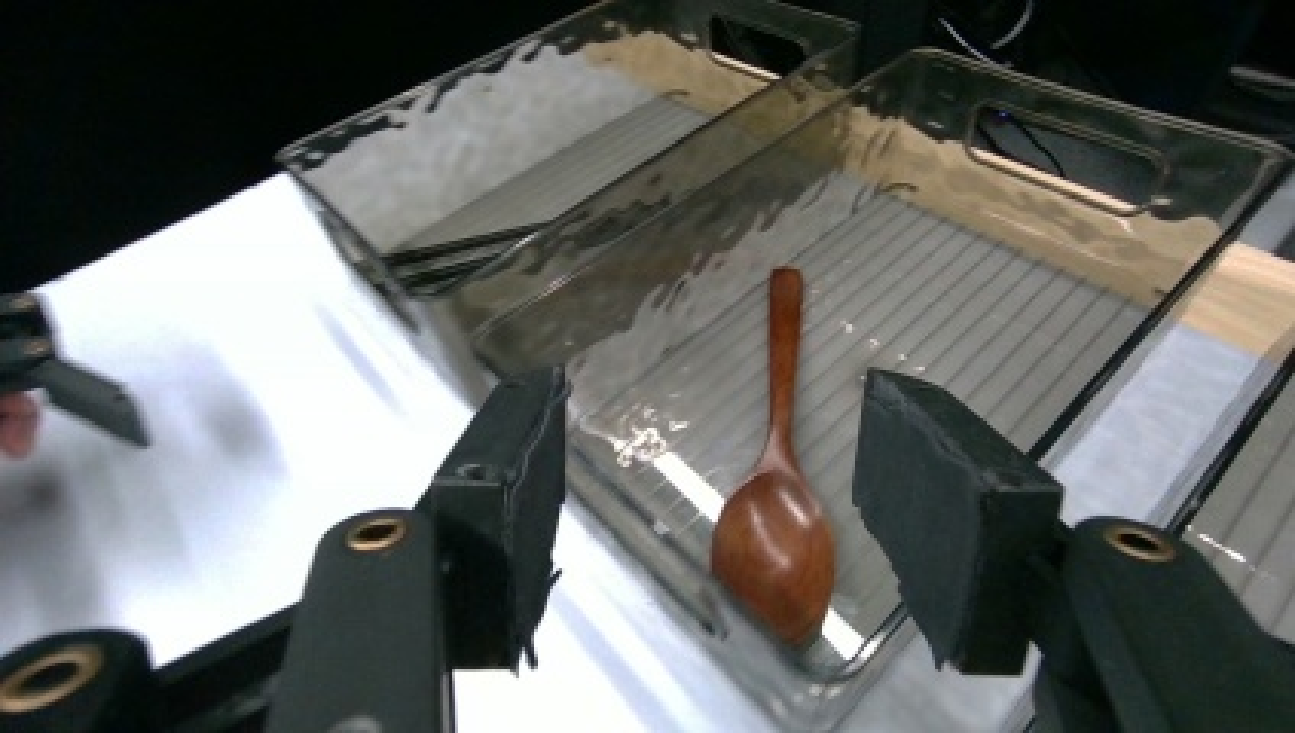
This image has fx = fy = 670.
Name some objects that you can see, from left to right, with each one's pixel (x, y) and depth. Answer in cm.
1. clear plastic bin: [453, 172], 39.0 cm
2. brown wooden spoon: [774, 539], 21.9 cm
3. clear plastic bin: [1000, 239], 32.9 cm

